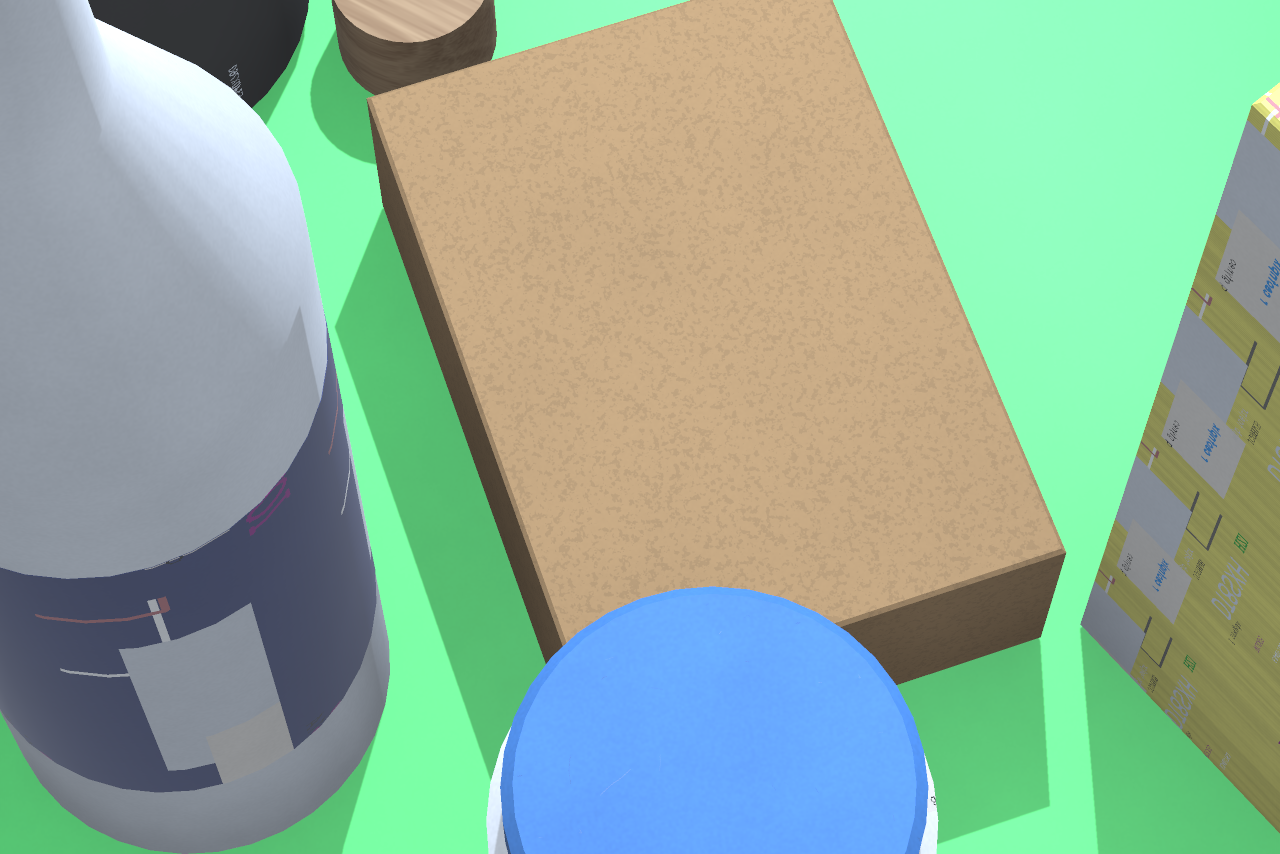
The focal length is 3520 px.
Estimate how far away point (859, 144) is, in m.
0.689
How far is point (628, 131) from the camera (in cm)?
69.0
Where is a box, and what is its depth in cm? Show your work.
Location: (712, 335)
Opposite edges: (470, 450), (950, 279)
Apparent span = sqrt((950 - 470)^2 + (450 - 279)^2) = 510 px
Actual span ≈ 10.1 cm
Depth = focal length * actual span / apparent span = 3520 * 10.1 / 510 = 69.7 cm
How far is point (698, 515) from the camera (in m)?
0.658
